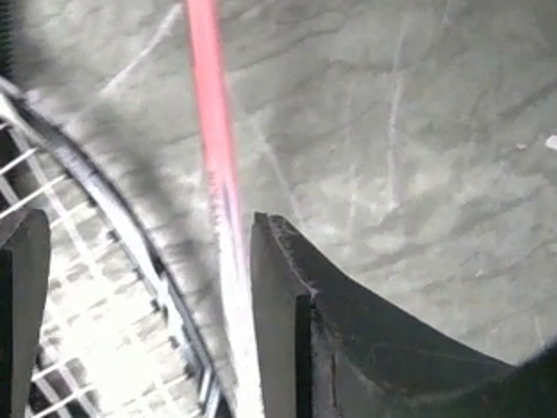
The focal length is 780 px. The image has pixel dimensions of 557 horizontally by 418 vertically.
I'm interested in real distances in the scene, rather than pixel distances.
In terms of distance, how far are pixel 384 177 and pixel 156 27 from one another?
7.0cm

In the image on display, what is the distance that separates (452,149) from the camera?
0.203 m

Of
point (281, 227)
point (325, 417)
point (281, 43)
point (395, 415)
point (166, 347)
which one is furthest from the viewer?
point (166, 347)

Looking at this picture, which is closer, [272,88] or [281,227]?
[281,227]

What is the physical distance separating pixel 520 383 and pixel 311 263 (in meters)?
0.073

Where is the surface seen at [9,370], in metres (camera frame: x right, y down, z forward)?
(-0.039, 0.023, 0.111)

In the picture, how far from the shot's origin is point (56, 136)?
7.76 inches

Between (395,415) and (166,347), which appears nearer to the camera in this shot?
(395,415)

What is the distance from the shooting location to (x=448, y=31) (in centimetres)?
19.5

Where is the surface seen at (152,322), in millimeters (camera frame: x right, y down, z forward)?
(-35, 31, 212)

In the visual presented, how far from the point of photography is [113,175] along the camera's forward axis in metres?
0.203

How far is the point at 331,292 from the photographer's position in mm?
102

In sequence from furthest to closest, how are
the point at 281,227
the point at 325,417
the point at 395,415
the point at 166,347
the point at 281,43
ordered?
the point at 166,347, the point at 281,43, the point at 281,227, the point at 325,417, the point at 395,415

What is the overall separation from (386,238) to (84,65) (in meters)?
0.091

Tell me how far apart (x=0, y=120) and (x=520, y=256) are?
0.139m

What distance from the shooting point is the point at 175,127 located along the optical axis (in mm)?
199

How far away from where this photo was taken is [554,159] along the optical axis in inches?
8.06

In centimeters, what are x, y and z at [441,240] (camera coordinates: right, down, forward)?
(4.1, 0.8, 21.0)

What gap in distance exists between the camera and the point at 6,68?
19.1 centimetres

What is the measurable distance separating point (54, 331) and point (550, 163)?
0.448 ft

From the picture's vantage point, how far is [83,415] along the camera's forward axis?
0.706 feet

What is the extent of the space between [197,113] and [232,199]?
2.4 centimetres

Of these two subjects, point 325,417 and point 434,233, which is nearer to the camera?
point 325,417
